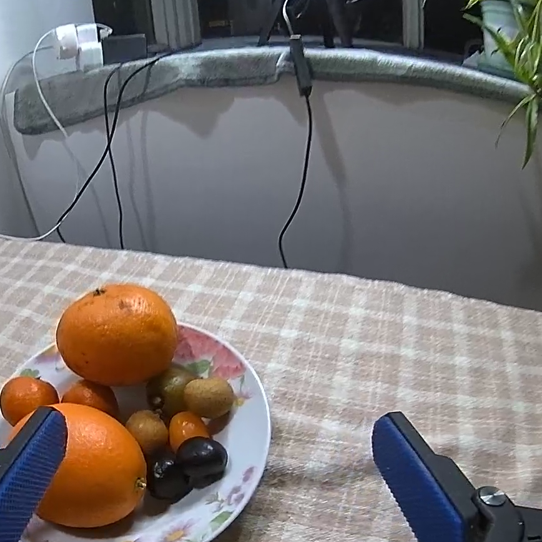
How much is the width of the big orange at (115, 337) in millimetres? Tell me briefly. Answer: About 72 mm, judging by the image.
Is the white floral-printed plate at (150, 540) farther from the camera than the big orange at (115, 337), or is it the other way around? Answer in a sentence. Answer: It would be the big orange.
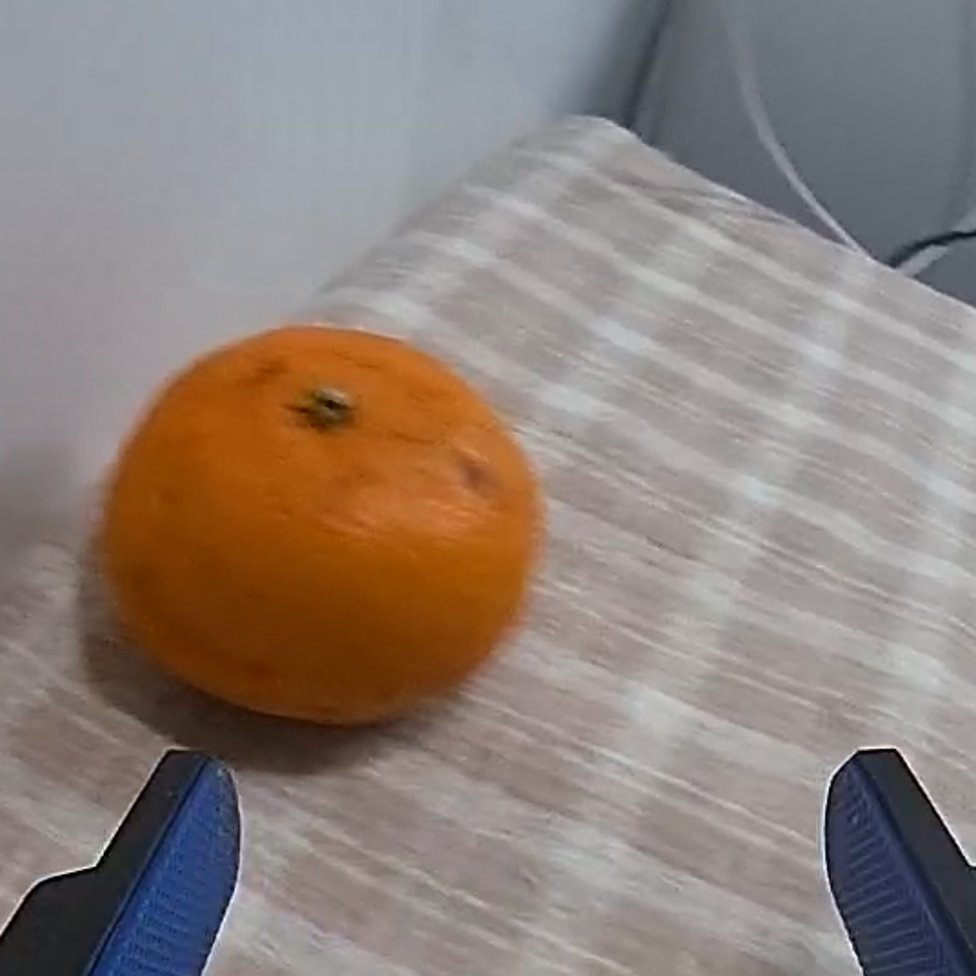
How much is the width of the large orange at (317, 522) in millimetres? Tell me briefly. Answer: About 68 mm, judging by the image.
